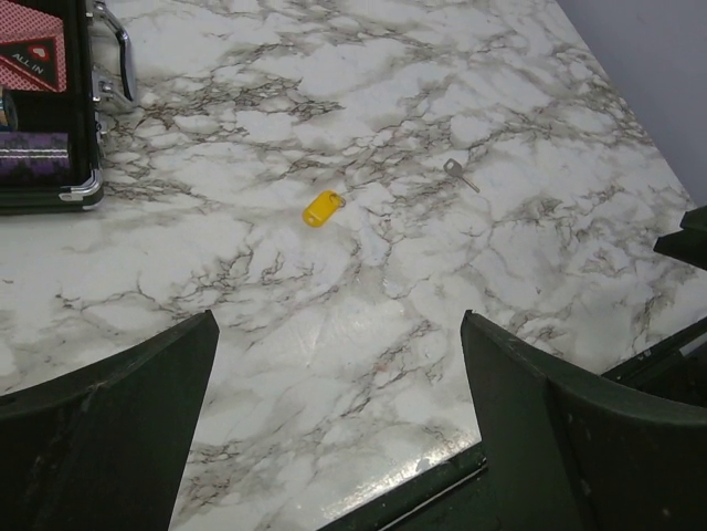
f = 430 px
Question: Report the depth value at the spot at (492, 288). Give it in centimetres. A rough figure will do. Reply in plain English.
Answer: From the lens, the spot at (492, 288) is about 46cm away.

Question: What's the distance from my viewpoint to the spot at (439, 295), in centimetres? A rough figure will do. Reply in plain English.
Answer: The spot at (439, 295) is at a depth of 44cm.

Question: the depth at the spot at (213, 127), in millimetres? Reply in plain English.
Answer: The depth of the spot at (213, 127) is 421mm.

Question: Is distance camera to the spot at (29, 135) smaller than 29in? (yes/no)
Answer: Yes

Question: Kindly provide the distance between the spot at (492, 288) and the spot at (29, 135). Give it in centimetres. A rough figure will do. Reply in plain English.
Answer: The 3D distance between the spot at (492, 288) and the spot at (29, 135) comes to 43cm.

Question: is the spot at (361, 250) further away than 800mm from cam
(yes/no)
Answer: No

